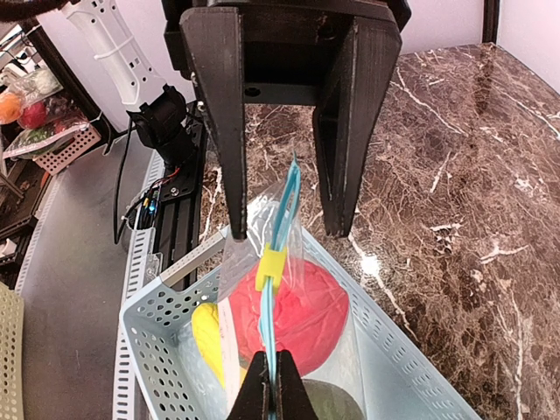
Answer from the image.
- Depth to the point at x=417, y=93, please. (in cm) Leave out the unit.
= 46.3
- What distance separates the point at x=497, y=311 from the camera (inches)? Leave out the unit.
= 9.4
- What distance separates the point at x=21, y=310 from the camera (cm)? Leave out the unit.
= 43.0
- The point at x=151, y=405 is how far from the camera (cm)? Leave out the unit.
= 20.8
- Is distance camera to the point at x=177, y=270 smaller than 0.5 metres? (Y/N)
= Y.
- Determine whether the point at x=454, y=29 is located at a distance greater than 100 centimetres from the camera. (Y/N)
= N.
